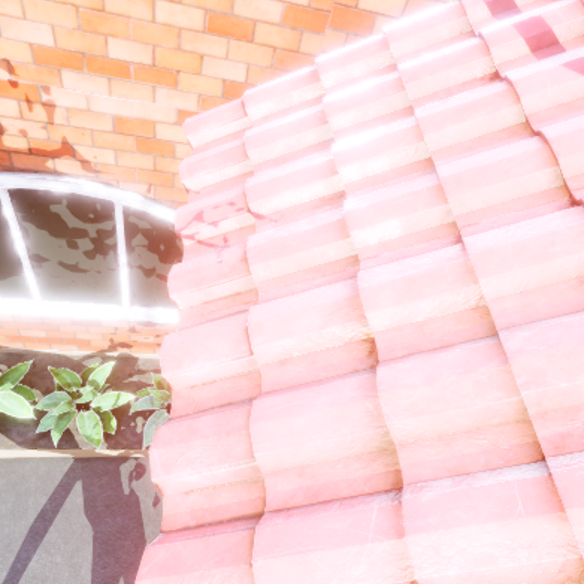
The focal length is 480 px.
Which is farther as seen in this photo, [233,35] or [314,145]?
[233,35]

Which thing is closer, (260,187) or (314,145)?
(260,187)

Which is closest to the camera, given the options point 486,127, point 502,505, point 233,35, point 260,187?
point 502,505

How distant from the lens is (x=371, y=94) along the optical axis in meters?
2.23

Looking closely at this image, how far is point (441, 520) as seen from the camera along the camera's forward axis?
118cm

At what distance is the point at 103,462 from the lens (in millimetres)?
4759

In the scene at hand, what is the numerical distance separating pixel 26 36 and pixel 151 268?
76.3 inches

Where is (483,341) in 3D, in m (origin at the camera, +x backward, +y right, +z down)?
(-1.44, 0.59, 0.15)

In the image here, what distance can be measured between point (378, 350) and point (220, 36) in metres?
1.96

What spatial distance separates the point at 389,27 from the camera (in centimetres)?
244

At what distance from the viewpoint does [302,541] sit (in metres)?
1.30

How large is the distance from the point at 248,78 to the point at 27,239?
7.15 feet

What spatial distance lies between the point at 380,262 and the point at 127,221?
2478 mm

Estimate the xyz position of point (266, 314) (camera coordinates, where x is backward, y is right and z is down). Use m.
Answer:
(-1.77, -0.09, 0.08)

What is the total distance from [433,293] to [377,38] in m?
1.60

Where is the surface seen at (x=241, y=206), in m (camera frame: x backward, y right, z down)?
(-2.22, -0.23, -0.39)

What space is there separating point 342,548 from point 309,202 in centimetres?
139

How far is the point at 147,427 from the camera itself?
4.60 m

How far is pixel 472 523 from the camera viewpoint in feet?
3.77

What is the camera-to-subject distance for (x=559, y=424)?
4.09 ft

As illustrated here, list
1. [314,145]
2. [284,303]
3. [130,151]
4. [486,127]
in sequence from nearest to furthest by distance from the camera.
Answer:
[284,303] < [486,127] < [314,145] < [130,151]

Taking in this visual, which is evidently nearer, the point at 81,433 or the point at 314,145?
the point at 314,145

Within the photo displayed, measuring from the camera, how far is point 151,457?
165 centimetres
